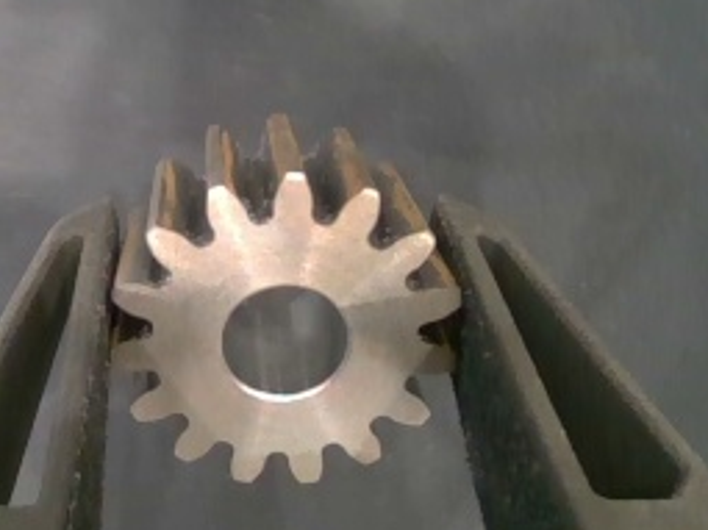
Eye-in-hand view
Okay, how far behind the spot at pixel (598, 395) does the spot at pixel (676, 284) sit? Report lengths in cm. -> Roughly 11.7 cm farther from the camera.
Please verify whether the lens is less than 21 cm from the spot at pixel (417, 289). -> Yes.
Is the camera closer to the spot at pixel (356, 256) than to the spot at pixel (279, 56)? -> Yes.
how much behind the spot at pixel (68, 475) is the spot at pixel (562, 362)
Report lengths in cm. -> Roughly 2.6 cm farther from the camera.
